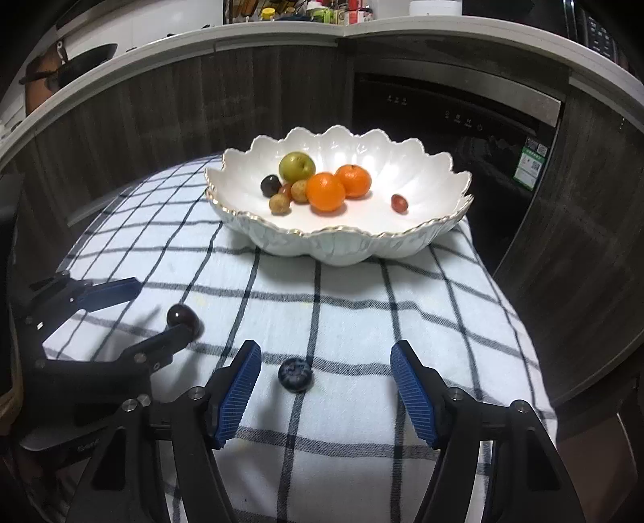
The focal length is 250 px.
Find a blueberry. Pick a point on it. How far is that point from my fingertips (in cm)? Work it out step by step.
Where the fingertips would meet: pixel (327, 345), depth: about 12.9 cm
Blueberry: pixel (296, 374), depth: about 13.9 cm
Forward = object depth - fingertip depth = 13.9 - 12.9 = 1.0 cm
Right of the fingertips: about -1.9 cm
Down from the fingertips: about 2.1 cm
Straight-line distance = sqrt(forward^2 + right^2 + down^2) = sqrt(1.0^2 + (-1.9)^2 + 2.1^2) = 3.0 cm
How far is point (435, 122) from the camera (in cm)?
42.5
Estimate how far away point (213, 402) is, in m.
0.07
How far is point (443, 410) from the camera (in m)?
0.07
